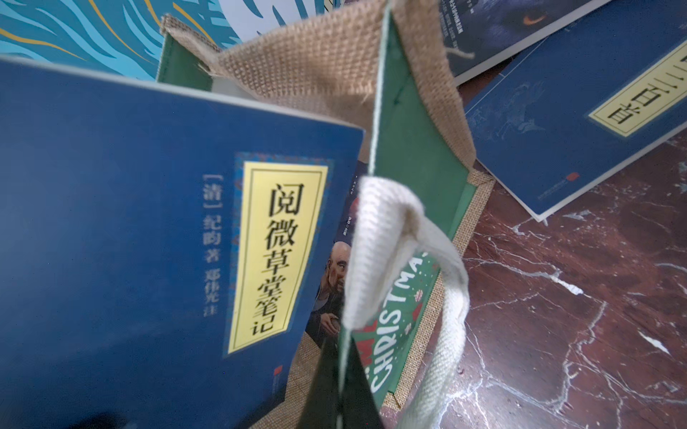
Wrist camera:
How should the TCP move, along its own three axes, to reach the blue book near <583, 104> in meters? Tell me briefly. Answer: Approximately 0.206 m right, 0.072 m up and 0.158 m forward.
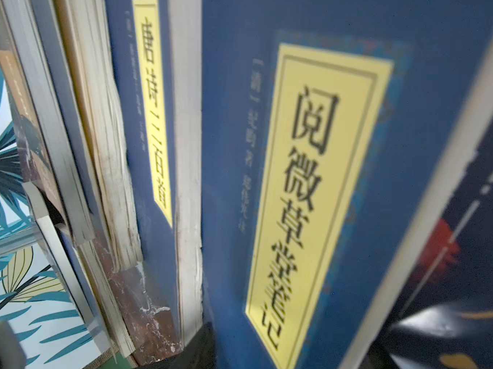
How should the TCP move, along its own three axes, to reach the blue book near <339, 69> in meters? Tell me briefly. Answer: Approximately 0.011 m right, 0.087 m up and 0.007 m back.
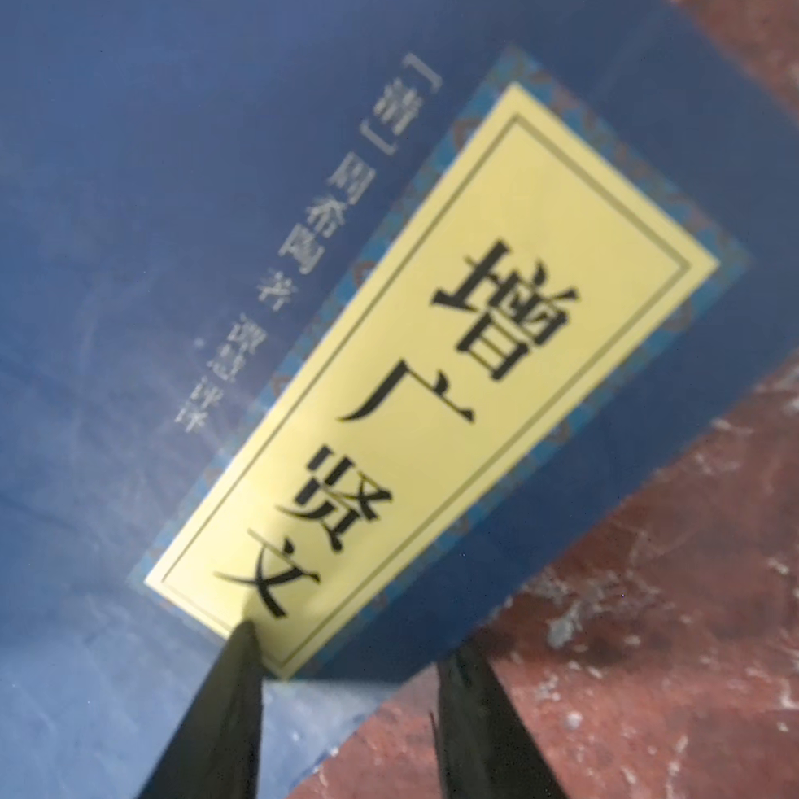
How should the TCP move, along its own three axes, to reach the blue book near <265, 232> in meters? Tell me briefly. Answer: Approximately 0.011 m left, 0.067 m up and 0.007 m forward.
